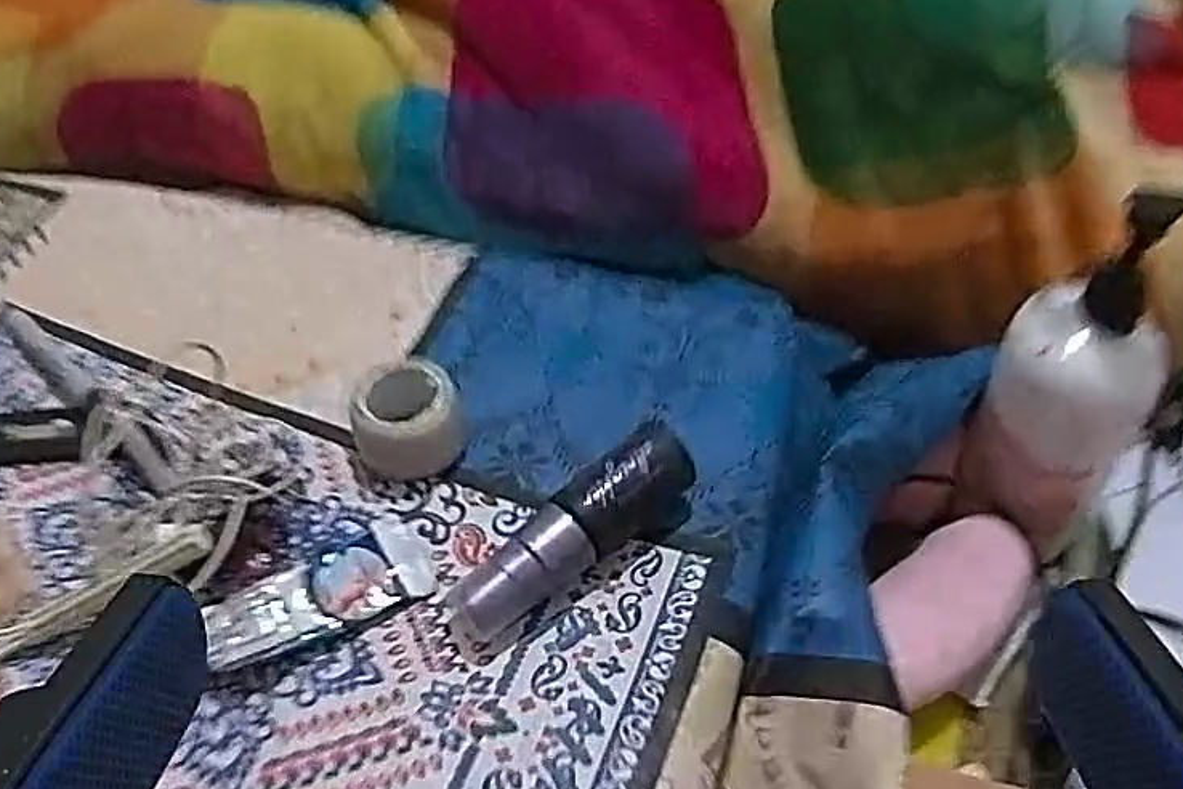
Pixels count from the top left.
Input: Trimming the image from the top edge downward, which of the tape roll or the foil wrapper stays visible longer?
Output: the foil wrapper
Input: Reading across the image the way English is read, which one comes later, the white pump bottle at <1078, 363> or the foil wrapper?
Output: the white pump bottle
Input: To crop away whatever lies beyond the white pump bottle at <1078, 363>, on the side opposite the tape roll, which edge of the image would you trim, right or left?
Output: right
